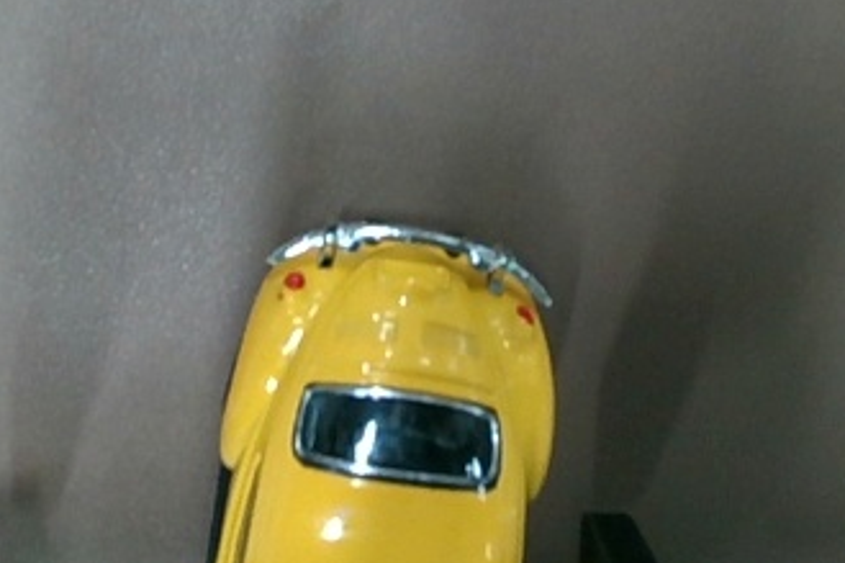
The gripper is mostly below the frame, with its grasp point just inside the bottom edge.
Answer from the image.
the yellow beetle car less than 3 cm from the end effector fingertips No.
